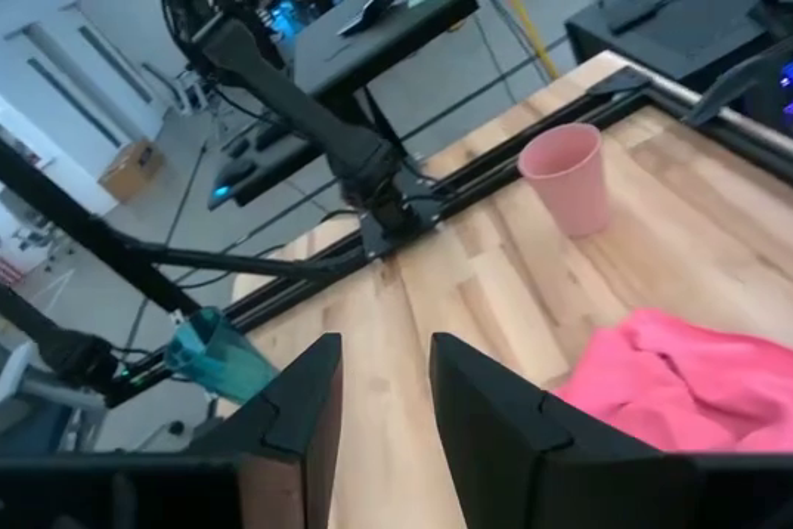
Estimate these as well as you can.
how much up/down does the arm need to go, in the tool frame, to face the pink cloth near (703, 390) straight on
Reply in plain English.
Nudge it 16.0 centimeters down.
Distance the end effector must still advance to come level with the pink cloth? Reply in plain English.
It's 21.4 centimeters.
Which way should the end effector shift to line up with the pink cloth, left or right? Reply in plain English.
Right, as far as I can tell.
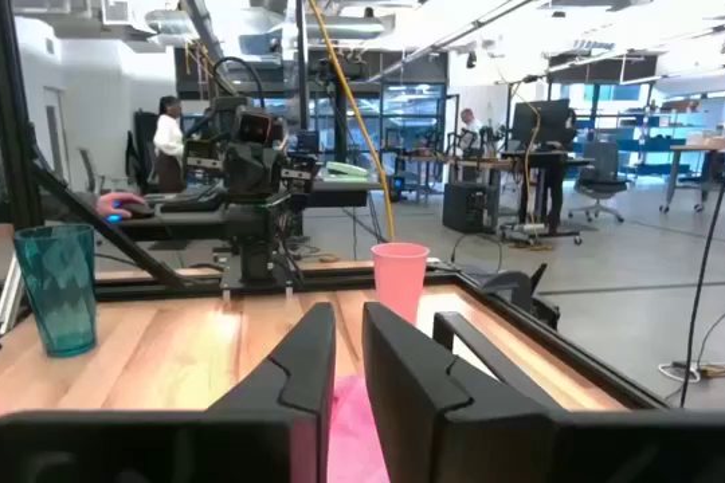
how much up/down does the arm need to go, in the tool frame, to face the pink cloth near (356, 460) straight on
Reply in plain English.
Nudge it 23.9 centimeters down.
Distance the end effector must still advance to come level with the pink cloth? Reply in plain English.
It's 17.9 centimeters.
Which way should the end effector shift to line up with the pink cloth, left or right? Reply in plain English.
Right, as far as I can tell.
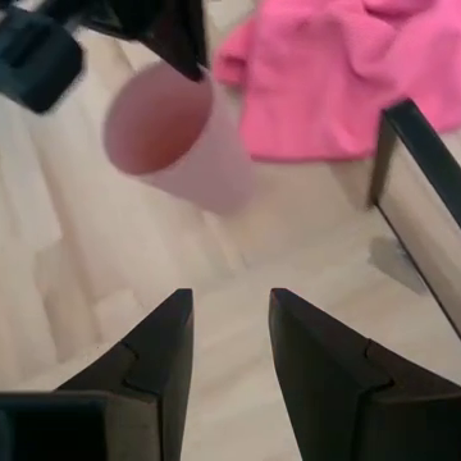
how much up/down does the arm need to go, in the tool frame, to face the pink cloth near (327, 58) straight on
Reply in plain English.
Nudge it 7.2 centimeters up.
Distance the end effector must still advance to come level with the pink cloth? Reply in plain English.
It's 28.4 centimeters.
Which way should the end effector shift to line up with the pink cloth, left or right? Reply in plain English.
Right, as far as I can tell.
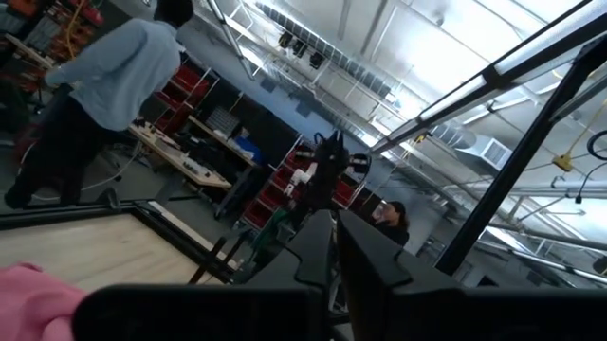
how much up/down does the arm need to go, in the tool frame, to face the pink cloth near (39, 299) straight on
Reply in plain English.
Nudge it 19.8 centimeters down.
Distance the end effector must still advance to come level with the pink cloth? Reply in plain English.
It's 17.9 centimeters.
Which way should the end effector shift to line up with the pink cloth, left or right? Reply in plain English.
Left, as far as I can tell.
